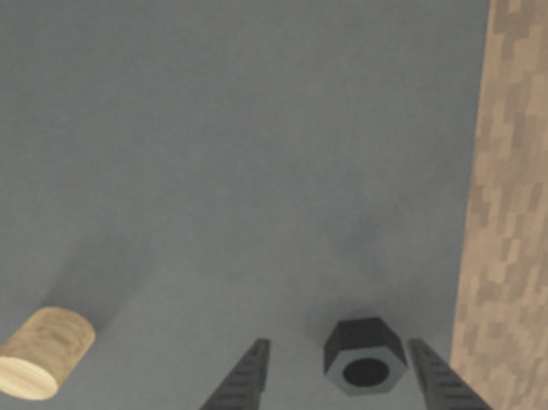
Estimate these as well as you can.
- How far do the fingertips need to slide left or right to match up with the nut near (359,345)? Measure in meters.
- 0.011 m to the right
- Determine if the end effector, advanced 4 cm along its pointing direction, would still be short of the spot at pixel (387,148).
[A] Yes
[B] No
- B
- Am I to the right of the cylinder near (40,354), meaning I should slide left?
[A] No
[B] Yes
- B
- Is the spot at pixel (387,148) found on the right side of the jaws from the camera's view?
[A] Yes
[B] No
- A
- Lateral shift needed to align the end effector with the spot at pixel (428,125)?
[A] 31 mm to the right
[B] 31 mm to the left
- A
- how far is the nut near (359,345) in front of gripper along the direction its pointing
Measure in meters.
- 0.006 m
